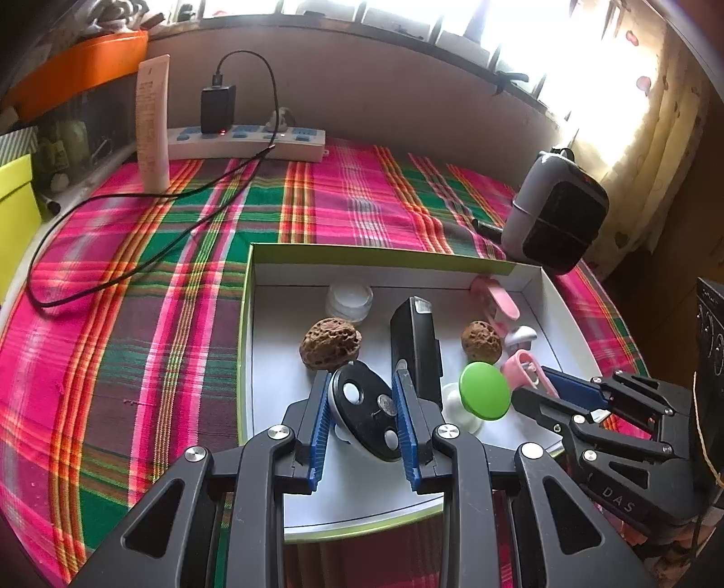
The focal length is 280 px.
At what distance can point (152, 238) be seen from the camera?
0.178 meters

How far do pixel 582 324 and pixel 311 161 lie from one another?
38.7 cm

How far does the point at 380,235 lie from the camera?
9.46 inches

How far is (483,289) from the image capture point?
201mm

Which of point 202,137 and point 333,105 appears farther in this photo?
point 333,105

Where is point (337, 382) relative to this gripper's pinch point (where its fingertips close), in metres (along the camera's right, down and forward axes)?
(-0.009, -0.006, -0.025)

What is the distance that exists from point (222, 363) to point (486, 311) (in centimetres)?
18.4

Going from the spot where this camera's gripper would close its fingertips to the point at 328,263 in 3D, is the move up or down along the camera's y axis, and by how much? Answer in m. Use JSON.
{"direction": "up", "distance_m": 0.062}

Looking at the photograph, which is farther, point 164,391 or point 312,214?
point 312,214

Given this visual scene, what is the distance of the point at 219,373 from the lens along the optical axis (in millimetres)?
133

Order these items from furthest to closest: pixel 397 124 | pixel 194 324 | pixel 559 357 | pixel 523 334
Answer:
pixel 397 124
pixel 559 357
pixel 523 334
pixel 194 324

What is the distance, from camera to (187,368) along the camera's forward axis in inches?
5.05

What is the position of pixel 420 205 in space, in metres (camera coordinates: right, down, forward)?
(0.068, -0.120, 0.306)

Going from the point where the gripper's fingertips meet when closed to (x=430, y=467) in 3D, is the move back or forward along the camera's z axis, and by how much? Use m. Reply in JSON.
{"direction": "back", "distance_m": 0.062}

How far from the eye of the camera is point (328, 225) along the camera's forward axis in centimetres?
23.1

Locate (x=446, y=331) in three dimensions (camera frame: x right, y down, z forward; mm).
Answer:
(59, 17, 187)

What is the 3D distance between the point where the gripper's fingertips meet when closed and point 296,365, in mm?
39

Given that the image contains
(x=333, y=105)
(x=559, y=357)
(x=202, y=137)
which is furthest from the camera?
(x=333, y=105)

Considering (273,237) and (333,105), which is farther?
(333,105)

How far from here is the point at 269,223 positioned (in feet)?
0.713

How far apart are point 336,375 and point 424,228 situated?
203mm

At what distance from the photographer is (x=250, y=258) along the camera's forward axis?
5.53 inches

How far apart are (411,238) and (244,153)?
9.24 inches

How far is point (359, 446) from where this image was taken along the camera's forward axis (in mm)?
98

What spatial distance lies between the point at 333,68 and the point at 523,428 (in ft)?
1.767

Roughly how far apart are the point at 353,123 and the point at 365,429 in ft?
1.615

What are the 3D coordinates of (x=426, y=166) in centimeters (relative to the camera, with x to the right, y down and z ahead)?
(10.8, -23.4, 41.3)
